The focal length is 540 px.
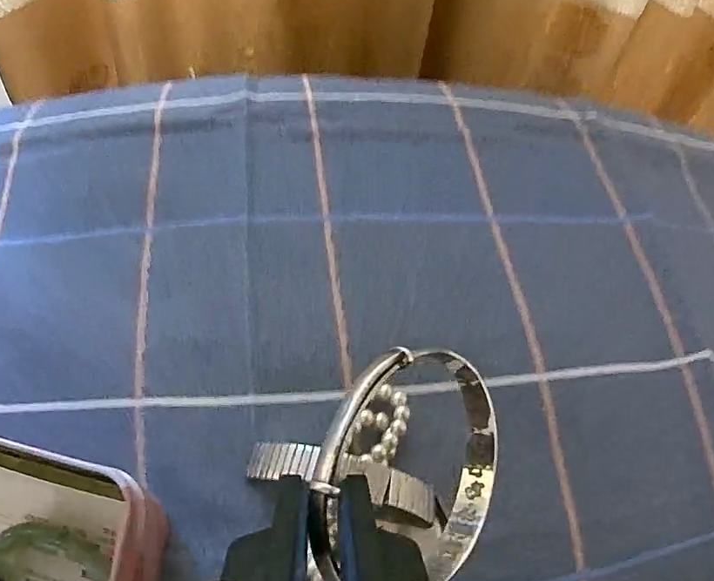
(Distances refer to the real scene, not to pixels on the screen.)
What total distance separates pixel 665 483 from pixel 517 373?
0.094 metres

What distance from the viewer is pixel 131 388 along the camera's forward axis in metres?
0.210

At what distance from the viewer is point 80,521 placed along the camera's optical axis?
17.1 cm

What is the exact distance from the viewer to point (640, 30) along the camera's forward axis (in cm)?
67.1

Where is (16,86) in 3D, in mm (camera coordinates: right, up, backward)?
(-430, 280, -556)

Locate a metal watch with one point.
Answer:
[282, 461]

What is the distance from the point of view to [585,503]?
207mm

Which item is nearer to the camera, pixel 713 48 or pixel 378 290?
pixel 378 290

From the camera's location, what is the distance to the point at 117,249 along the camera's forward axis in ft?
0.802

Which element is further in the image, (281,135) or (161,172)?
(281,135)

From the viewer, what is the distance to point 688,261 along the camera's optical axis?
29.0 centimetres

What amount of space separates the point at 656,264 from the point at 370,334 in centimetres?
18.2

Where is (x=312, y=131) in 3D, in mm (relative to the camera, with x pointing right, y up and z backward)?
(-24, 91, -296)

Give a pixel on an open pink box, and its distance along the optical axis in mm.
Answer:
[143,564], 154 mm

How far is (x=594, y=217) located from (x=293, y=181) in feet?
0.573

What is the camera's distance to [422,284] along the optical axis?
255 mm

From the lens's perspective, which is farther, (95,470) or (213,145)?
(213,145)

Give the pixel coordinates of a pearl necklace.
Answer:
(387,428)

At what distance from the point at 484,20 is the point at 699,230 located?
43.9 centimetres

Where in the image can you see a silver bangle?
(474,450)

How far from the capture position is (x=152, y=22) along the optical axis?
0.524 metres
